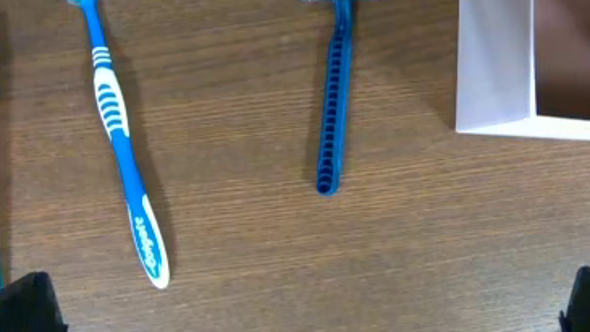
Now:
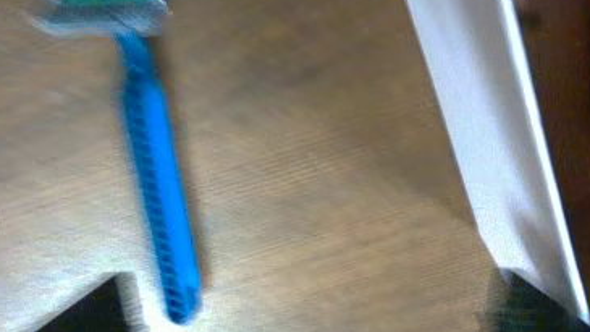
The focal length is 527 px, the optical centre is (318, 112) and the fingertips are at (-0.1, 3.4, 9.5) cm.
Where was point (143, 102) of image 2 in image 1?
[343, 44]
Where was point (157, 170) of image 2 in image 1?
[339, 85]
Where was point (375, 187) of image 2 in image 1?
[458, 133]
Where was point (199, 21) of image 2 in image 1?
[378, 16]
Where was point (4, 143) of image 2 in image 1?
[242, 58]
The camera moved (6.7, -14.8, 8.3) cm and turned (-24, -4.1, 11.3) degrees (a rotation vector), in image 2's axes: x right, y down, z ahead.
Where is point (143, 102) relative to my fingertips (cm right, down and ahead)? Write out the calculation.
Same point in image 1: (343, 44)
Lens distortion: small
Without the rotation = (343, 44) rotated by (24, 4.1, -11.3) degrees = (348, -217)
Parallax in y = -217 - 102 = -319 px
Pixels from centre = -217 - 112 = -329 px
Depth = (focal length × move down - pixels from centre × move ahead) / parallax = (527 × (-14.8) - (-329) × 8.3) / (-319) = (-7799.6 - (-2730.7)) / (-319) = -5068.9 / (-319) = 15.9 cm
Right of the camera = (x - centre x) × depth / focal length = (143 - 318) × 15.9 / 527 = -5.3 cm
Down from the camera = (y - centre y) × depth / focal length = (102 - 112) × 15.9 / 527 = -0.3 cm
Offset = (right, down, depth) - fingertips = (-5.3, -0.3, 15.9) - (-0.1, 3.4, 9.5) = (-5.2, -3.7, 6.4) cm
Would the fingertips close on that exact spot? no
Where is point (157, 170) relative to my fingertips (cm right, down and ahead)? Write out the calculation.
Same point in image 1: (339, 85)
Lens distortion: small
Without the rotation = (339, 85) rotated by (24, 4.1, -11.3) degrees = (352, -163)
Parallax in y = -163 - 170 = -333 px
Pixels from centre = -163 - 112 = -275 px
Depth = (focal length × move down - pixels from centre × move ahead) / parallax = (527 × (-14.8) - (-275) × 8.3) / (-333) = (-7799.6 - (-2282.5)) / (-333) = -5517.1 / (-333) = 16.6 cm
Right of the camera = (x - centre x) × depth / focal length = (157 - 318) × 16.6 / 527 = -5.1 cm
Down from the camera = (y - centre y) × depth / focal length = (170 - 112) × 16.6 / 527 = 1.8 cm
Offset = (right, down, depth) - fingertips = (-5.1, 1.8, 16.6) - (-0.1, 3.4, 9.5) = (-5.0, -1.6, 7.1) cm
Would the fingertips close on that exact spot? no
